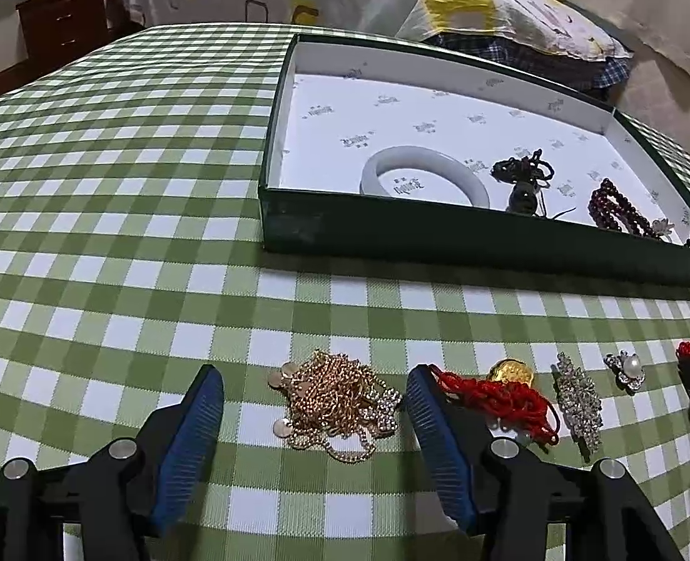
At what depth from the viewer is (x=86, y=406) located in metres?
0.108

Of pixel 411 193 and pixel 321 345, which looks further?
pixel 411 193

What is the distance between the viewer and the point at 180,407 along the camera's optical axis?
8.9 centimetres

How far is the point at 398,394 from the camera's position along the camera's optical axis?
0.131m

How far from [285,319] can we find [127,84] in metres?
0.268

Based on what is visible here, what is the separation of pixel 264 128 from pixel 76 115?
6.18 inches

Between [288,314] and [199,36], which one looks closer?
[288,314]

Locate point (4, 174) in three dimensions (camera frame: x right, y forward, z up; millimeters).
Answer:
(-224, 174, 71)

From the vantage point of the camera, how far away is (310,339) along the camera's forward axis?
0.140m

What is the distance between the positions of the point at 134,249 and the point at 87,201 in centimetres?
5.2

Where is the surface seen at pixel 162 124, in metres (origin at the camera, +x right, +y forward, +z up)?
(-0.119, 0.219, 0.104)

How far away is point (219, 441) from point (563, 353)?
0.137 metres

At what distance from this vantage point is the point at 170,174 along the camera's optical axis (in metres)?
0.188

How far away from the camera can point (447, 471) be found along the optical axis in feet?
0.268

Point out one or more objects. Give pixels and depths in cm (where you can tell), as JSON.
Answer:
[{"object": "gold charm", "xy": [498, 392], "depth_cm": 12.4}, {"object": "green box", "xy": [441, 242], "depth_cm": 15.9}, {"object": "pearl flower brooch", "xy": [624, 370], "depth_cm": 14.5}, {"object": "rhinestone bar brooch", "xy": [578, 400], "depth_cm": 13.1}, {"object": "white bangle", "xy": [416, 178]}]

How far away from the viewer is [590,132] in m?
0.319

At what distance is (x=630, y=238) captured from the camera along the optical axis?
0.156m

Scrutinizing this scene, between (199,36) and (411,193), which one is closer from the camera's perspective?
(411,193)
